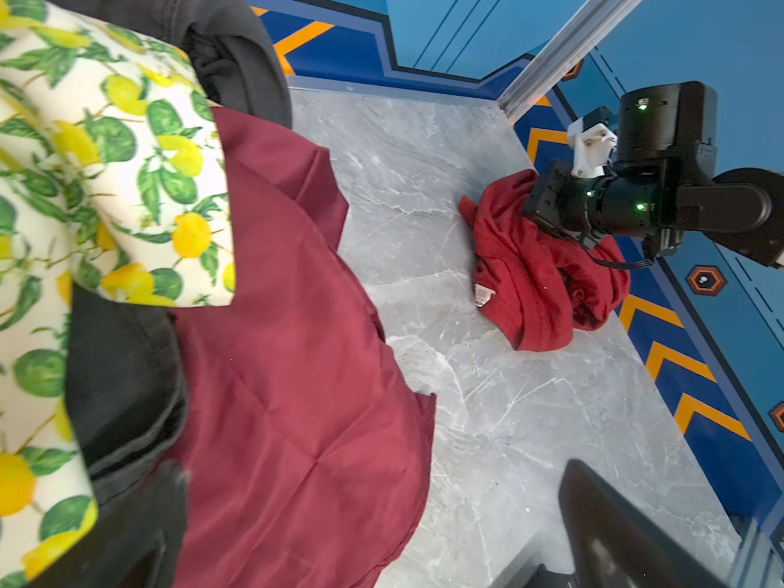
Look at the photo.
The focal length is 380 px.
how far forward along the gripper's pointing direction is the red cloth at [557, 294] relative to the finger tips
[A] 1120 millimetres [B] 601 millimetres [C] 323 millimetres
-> [C]
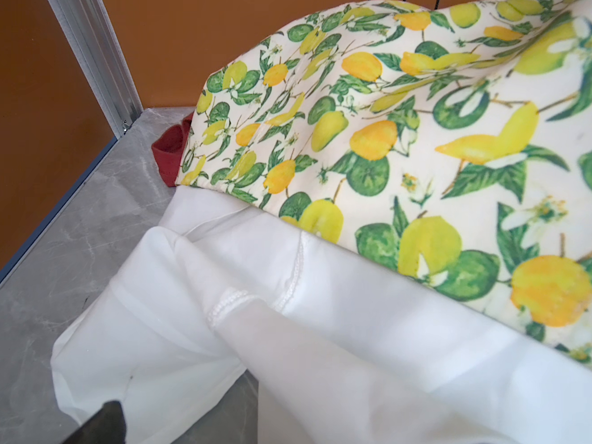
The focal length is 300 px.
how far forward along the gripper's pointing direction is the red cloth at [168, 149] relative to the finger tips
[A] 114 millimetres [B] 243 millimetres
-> [B]
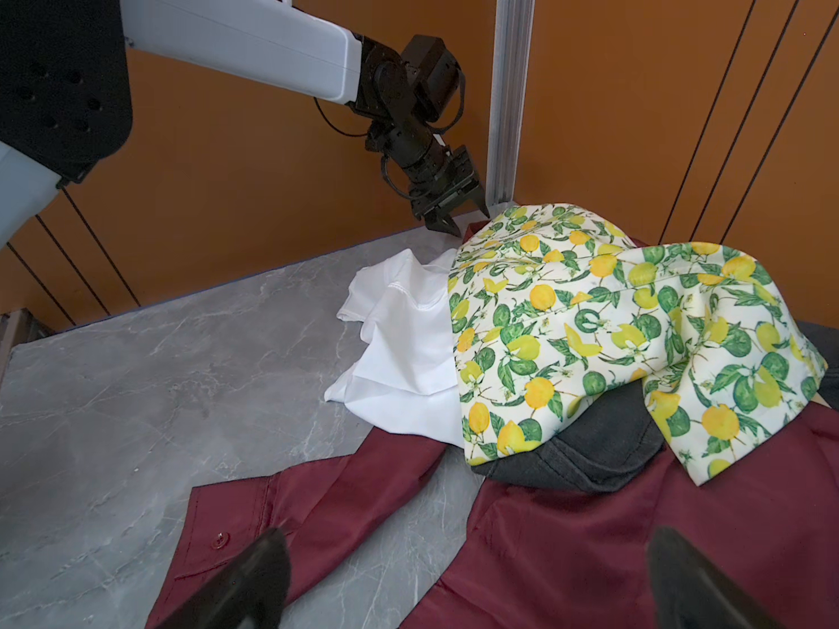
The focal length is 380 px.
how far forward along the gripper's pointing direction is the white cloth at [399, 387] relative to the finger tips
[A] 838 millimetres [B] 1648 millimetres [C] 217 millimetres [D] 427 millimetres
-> [C]
